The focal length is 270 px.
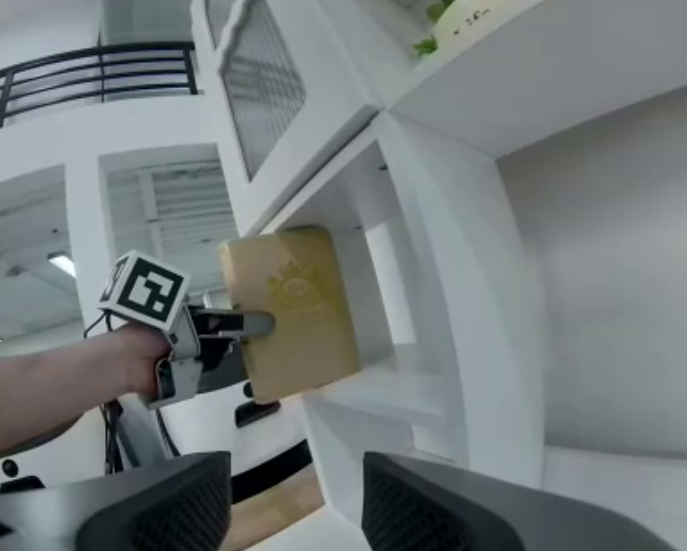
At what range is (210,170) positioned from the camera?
220.3 cm

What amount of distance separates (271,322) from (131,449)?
1301 millimetres

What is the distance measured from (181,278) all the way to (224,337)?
0.274ft

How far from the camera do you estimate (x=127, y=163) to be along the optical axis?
1.425 m

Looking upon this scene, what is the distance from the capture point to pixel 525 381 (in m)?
0.266

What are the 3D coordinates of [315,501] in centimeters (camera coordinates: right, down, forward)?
(-4.7, 51.8, 49.2)

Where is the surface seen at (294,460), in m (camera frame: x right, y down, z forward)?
(-0.153, 0.634, 0.784)

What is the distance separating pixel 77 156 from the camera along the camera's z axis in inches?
44.45

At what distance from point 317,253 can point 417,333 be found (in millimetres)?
277

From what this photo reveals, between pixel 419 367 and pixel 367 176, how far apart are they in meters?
0.250

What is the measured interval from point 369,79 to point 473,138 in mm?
140

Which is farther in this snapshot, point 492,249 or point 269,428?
point 269,428

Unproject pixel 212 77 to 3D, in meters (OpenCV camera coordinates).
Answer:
(-0.224, -0.377, 0.419)

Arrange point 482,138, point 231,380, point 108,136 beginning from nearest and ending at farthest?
1. point 482,138
2. point 231,380
3. point 108,136

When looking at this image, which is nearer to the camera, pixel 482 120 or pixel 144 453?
pixel 482 120

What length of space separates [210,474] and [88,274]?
5.403 feet

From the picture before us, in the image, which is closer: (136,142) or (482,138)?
(482,138)

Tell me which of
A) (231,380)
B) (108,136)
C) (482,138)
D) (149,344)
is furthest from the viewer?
(108,136)

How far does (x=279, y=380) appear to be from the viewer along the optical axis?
325mm

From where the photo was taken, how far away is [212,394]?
69.3 centimetres

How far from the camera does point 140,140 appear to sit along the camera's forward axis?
137.8 centimetres

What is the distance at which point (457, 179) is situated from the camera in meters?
0.246

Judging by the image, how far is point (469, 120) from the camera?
0.785ft
